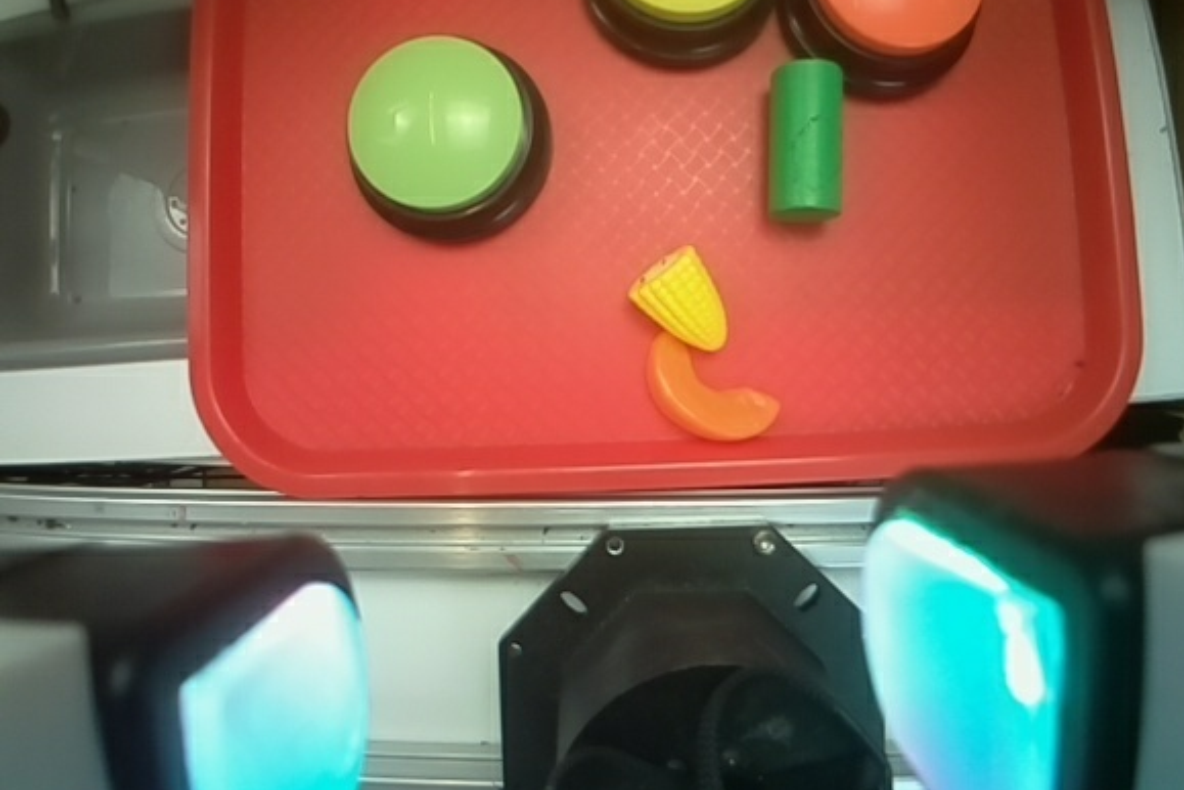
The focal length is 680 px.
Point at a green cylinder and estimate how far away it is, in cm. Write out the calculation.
Location: (804, 140)
Opposite edges: (767, 141), (841, 141)
Size in the image = 841 - 767 = 74 px
Actual size ≈ 2.9 cm
Depth = focal length * actual size / size in the image = 680 * 2.9 / 74 = 26.6 cm
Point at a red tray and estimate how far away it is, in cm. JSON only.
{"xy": [287, 410], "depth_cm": 29.1}
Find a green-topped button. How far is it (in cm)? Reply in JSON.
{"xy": [438, 123], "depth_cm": 25.7}
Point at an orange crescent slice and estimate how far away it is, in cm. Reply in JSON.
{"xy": [706, 400], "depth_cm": 28.2}
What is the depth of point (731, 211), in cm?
29.4
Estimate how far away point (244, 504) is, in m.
0.286
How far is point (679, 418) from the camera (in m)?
0.282
